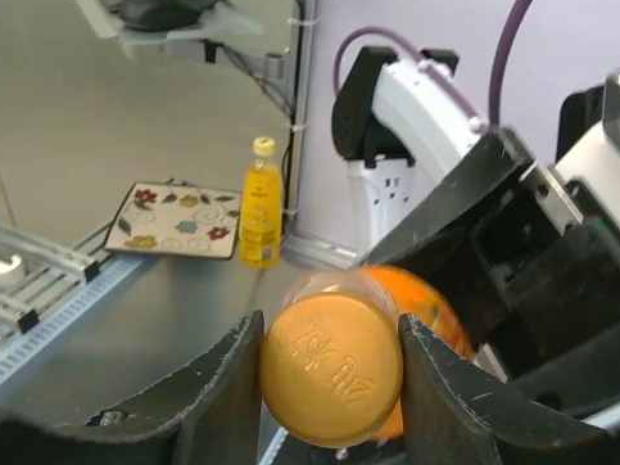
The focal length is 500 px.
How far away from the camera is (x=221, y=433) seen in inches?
3.28

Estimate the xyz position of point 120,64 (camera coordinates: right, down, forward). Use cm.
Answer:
(-36.1, -31.8, 99.4)

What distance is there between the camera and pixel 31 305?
0.74 meters

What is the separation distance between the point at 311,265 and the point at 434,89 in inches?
19.95

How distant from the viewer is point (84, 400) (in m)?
0.63

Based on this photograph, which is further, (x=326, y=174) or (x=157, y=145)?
(x=157, y=145)

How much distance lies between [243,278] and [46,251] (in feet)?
1.04

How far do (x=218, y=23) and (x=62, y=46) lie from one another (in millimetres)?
581

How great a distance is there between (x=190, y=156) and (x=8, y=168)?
26.49 inches

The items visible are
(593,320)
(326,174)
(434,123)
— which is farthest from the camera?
(326,174)

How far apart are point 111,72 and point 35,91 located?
303 mm

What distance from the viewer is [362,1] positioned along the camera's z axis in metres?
0.70

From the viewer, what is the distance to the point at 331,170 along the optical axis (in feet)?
2.81

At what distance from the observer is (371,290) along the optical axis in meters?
0.15

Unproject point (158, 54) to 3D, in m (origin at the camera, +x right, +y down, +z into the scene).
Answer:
(-0.267, -0.314, 0.923)

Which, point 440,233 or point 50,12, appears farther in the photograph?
point 50,12

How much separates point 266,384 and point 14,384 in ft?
2.12

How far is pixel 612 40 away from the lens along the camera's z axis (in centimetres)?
60.4

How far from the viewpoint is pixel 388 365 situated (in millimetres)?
125

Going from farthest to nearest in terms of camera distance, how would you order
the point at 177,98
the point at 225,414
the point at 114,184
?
the point at 114,184 → the point at 177,98 → the point at 225,414

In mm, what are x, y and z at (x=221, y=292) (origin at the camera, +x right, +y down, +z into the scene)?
(-141, 97, 812)

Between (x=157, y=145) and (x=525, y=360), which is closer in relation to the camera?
(x=525, y=360)

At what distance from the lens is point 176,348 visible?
710mm
